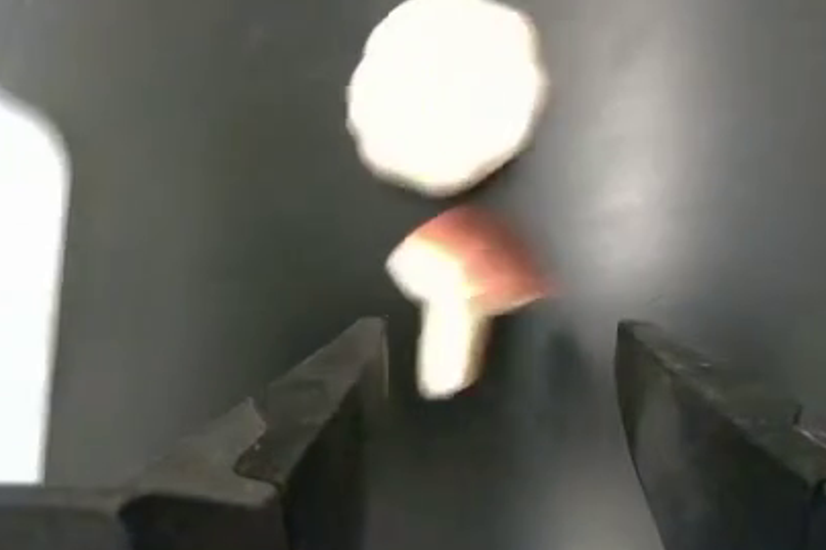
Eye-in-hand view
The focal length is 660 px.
the mushroom depth value: 126 mm.
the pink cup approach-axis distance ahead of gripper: Not visible.
